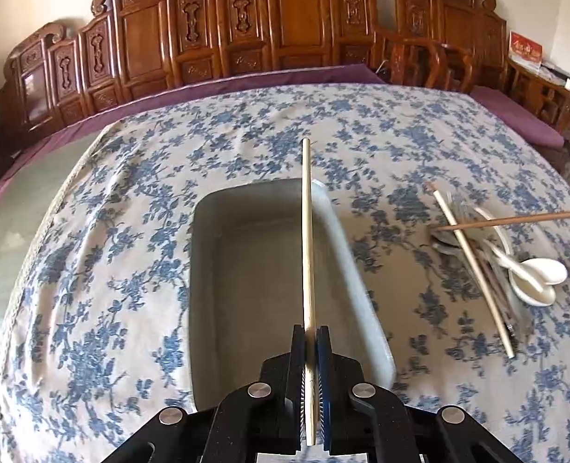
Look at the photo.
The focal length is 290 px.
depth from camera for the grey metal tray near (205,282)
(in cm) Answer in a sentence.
The grey metal tray near (205,282) is at a depth of 24.0 cm.
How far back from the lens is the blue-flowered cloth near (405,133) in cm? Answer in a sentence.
The blue-flowered cloth near (405,133) lies at roughly 44.6 cm from the camera.
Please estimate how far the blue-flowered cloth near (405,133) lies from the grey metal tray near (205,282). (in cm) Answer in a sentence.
As the crow flies, the blue-flowered cloth near (405,133) to the grey metal tray near (205,282) is 40.6 cm.
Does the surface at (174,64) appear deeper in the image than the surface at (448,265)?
yes
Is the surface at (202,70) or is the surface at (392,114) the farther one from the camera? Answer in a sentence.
Of the surface at (202,70) and the surface at (392,114), the more remote from the camera is the surface at (202,70).
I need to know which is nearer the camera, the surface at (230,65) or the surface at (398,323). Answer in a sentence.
Out of the surface at (230,65) and the surface at (398,323), closest to the camera is the surface at (398,323).
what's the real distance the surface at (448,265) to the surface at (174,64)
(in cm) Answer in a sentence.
The actual distance between the surface at (448,265) and the surface at (174,64) is close to 132.8 cm.
